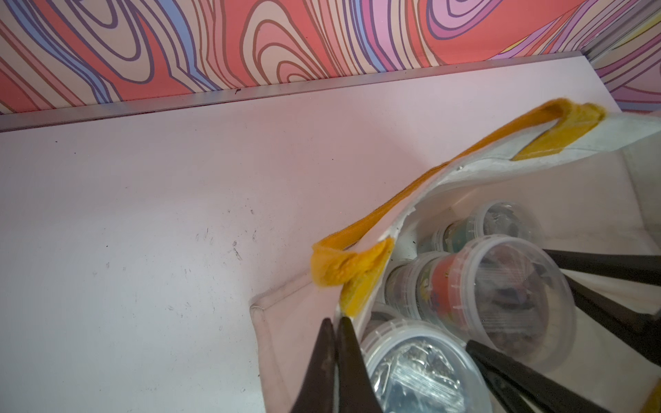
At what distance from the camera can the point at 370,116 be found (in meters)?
0.387

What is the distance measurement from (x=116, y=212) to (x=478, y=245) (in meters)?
0.381

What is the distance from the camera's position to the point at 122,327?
0.250 metres

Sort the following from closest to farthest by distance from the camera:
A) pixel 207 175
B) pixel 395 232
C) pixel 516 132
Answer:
pixel 395 232
pixel 516 132
pixel 207 175

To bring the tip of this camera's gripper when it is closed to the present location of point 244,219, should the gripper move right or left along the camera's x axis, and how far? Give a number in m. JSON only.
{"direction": "left", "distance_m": 0.114}

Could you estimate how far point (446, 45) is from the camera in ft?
1.438

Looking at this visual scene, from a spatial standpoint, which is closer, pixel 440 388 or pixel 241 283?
pixel 440 388

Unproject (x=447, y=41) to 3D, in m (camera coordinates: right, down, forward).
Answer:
(0.216, -0.281, 0.428)

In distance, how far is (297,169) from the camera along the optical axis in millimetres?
337

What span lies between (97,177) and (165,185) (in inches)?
3.16

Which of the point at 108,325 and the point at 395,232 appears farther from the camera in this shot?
the point at 108,325

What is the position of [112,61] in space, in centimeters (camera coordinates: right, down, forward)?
(-28.0, -16.9, 29.4)

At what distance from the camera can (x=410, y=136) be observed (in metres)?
0.386

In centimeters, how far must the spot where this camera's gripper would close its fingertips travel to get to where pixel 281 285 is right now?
20.7

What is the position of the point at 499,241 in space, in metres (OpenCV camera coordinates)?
(0.103, 0.022, 0.141)

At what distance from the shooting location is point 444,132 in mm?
400

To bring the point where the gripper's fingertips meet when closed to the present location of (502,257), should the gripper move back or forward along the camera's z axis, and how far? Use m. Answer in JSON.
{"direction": "forward", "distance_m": 0.047}

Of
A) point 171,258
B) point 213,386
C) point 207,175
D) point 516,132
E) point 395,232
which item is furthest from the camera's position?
point 207,175

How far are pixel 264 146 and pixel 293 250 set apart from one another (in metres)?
0.149

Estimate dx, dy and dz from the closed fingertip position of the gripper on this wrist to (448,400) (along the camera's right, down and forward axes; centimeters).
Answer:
(5.7, 4.0, 1.7)

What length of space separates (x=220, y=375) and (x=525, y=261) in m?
0.299

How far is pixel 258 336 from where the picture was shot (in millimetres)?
267

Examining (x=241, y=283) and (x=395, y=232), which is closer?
(x=395, y=232)

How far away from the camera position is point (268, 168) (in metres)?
0.331

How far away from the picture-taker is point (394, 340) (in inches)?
4.35

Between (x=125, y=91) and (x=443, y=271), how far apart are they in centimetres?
45.5

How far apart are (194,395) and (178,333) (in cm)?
6.1
